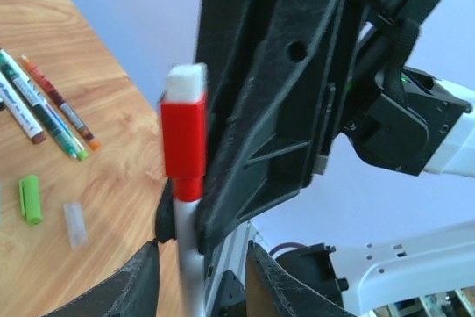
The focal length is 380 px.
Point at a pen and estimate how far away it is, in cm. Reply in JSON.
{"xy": [31, 68], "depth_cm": 39.5}
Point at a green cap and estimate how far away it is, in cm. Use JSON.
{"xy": [29, 183], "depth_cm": 30.8}
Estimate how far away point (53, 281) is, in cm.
28.9
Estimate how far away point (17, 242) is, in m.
0.279
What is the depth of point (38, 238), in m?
0.297
